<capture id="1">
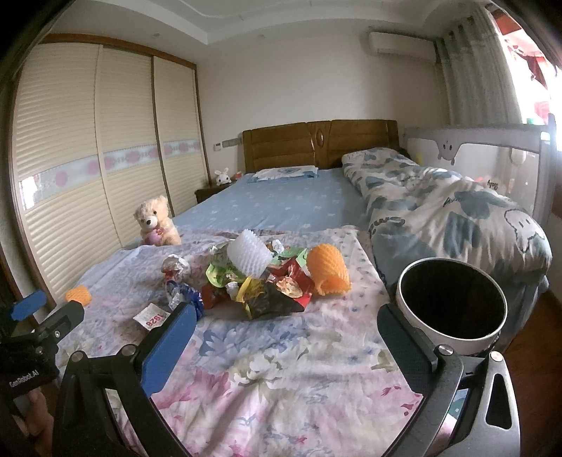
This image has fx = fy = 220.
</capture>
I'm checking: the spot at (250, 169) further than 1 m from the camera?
yes
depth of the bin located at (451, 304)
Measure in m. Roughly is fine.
0.3 m
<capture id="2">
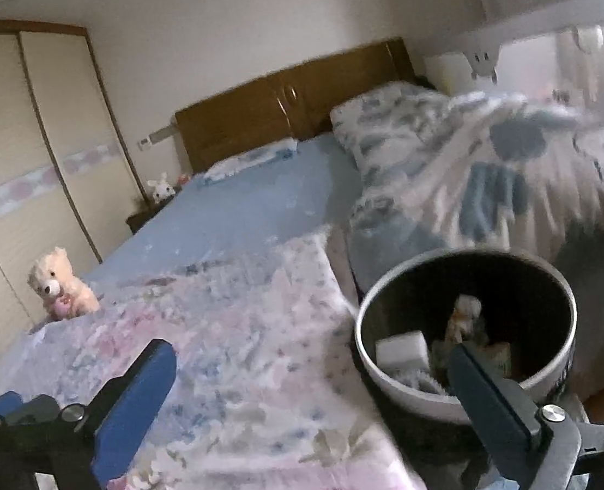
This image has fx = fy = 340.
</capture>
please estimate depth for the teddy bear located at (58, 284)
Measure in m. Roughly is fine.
0.6 m
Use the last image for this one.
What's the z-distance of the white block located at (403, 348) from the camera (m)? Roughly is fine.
0.3 m
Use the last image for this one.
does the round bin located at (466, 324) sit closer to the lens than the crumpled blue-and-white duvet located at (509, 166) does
yes
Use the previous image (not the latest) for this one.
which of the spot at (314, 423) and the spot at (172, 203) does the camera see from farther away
the spot at (172, 203)
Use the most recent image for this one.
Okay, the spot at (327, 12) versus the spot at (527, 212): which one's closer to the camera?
the spot at (527, 212)
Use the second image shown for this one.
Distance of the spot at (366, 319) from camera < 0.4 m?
yes
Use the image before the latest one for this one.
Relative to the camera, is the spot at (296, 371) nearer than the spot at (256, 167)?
yes
